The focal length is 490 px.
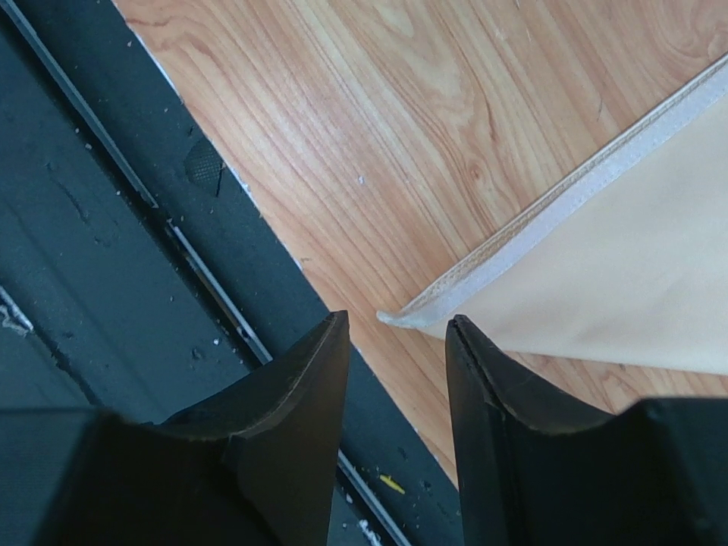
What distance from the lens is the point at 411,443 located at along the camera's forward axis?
20.5 centimetres

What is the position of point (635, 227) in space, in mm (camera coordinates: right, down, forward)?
(98, -17, 170)

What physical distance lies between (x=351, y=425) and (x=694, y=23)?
198 millimetres

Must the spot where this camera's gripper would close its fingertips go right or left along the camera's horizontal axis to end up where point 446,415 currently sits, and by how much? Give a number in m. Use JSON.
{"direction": "right", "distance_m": 0.023}

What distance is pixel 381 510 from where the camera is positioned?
21.3 centimetres

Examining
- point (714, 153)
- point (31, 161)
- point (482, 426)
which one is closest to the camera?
point (482, 426)

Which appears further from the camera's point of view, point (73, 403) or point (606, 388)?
point (73, 403)

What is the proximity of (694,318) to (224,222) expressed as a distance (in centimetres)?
18.7

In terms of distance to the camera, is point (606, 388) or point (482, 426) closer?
point (482, 426)

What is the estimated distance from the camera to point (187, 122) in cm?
19.9

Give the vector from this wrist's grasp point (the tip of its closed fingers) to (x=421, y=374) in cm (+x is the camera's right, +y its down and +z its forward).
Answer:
(1.3, 2.3, 4.0)

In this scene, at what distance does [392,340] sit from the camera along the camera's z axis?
189 millimetres

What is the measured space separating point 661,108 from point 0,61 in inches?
9.50

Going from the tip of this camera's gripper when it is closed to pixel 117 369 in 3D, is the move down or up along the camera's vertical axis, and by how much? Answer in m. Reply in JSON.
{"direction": "down", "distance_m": 0.022}

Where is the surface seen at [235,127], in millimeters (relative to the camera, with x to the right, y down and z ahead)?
(-47, -54, 183)

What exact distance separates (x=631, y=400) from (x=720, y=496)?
0.176 m

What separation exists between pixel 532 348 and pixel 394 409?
61 mm

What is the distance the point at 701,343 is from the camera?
0.174 meters

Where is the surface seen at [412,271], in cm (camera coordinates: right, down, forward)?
(1.9, 0.0, 18.3)

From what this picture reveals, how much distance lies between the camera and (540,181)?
17.2cm

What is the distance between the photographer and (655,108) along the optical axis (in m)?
0.163

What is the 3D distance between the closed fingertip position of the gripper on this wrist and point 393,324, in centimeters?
3.9

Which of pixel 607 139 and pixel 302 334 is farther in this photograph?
pixel 302 334

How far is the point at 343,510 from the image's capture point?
0.202 m

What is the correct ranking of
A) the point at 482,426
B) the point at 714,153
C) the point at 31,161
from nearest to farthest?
the point at 482,426, the point at 714,153, the point at 31,161

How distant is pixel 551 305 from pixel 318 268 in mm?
89

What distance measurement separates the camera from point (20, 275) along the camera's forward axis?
0.199 meters
